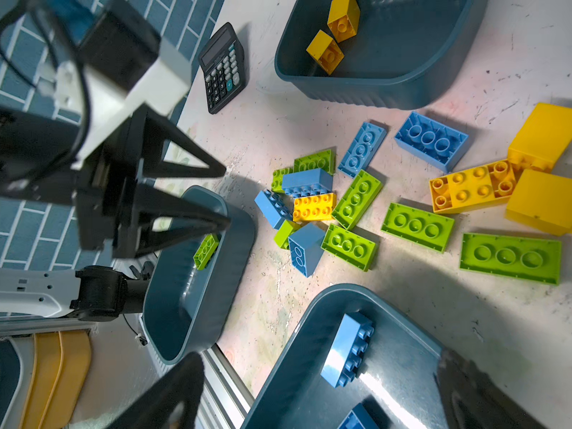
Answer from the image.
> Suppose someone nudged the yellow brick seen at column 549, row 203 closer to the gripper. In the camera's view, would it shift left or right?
left
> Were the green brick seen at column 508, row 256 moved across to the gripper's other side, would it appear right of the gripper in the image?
no
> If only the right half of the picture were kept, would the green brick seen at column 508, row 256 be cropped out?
no
